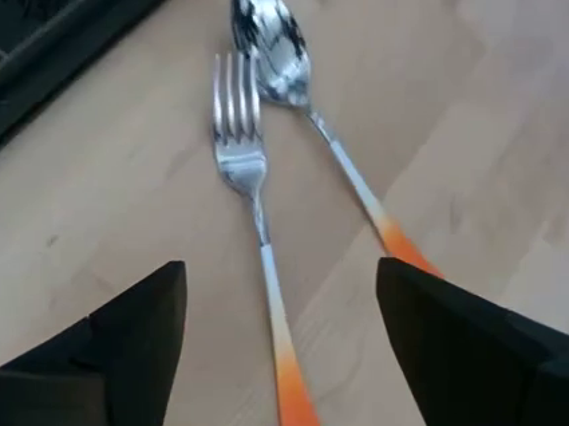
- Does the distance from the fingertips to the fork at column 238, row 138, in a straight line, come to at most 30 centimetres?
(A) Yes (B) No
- A
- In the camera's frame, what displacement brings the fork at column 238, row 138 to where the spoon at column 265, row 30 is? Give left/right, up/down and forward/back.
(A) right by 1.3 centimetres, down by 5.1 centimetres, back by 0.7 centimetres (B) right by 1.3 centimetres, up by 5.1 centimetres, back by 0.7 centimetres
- B
